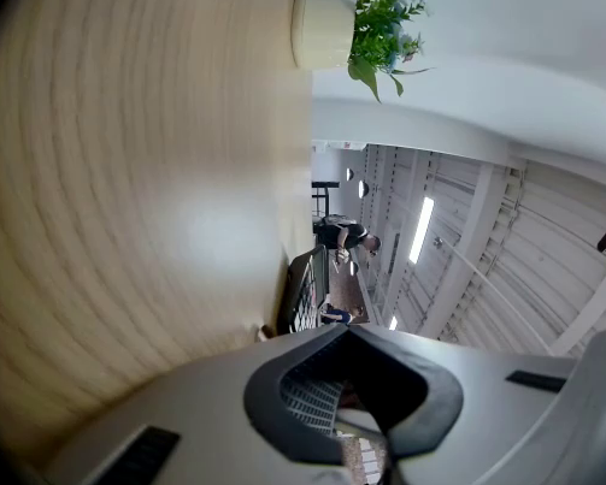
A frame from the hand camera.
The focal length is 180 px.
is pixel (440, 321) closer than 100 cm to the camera No
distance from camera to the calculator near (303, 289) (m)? 0.195 m
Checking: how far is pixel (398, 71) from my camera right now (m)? 0.210 m
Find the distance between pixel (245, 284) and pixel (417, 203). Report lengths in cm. 401.0 cm
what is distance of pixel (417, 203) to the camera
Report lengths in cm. 322.9 cm
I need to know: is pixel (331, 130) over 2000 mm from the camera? No
